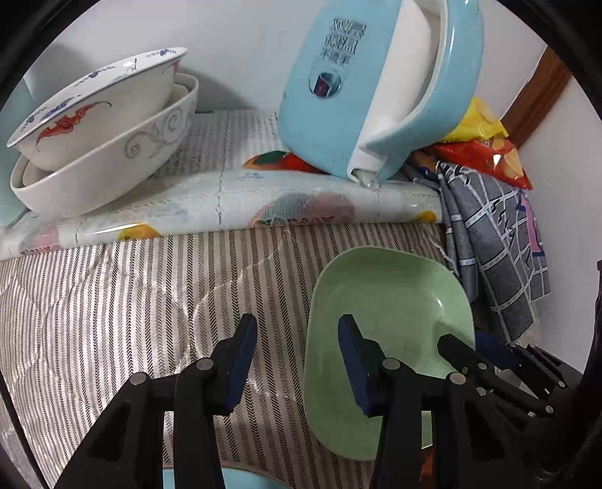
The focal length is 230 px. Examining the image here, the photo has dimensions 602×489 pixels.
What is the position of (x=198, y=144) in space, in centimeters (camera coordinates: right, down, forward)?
(-10.2, -12.3, 20.2)

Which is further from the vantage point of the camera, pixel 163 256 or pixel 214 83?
pixel 214 83

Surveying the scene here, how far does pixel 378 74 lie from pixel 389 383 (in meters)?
0.178

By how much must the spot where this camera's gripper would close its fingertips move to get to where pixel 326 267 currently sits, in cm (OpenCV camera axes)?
(1.8, -3.2, 0.9)

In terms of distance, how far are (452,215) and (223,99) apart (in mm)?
297

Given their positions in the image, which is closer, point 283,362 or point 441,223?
point 283,362

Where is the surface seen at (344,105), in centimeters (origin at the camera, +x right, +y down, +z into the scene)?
(3.5, -11.8, 14.2)

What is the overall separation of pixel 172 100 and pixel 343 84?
0.134 meters

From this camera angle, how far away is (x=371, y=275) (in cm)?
16.3

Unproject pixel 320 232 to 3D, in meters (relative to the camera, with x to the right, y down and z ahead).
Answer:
(0.019, -0.024, 0.186)

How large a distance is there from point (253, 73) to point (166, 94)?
0.474ft

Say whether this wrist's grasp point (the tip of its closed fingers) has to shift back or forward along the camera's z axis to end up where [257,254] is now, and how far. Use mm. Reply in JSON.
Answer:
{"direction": "forward", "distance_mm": 36}

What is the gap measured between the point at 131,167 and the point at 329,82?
153mm

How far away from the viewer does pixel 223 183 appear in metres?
0.161

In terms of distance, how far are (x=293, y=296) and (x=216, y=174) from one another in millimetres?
117

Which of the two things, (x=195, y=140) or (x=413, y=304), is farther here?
(x=195, y=140)

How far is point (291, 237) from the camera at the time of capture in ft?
0.585

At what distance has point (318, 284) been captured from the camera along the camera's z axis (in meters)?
0.138

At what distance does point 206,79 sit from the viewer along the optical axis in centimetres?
19.9

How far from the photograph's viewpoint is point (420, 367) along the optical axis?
150mm

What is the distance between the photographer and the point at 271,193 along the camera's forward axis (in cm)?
15.8

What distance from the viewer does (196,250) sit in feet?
0.514

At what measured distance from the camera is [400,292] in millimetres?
168

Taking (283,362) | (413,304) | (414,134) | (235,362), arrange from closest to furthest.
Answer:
(235,362) < (414,134) < (283,362) < (413,304)

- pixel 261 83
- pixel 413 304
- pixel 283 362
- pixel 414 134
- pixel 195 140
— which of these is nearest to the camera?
pixel 414 134

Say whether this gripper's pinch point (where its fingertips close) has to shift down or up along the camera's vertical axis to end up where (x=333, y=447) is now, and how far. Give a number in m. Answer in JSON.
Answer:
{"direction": "down", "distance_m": 0.065}

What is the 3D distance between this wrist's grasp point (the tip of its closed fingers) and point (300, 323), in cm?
2.3
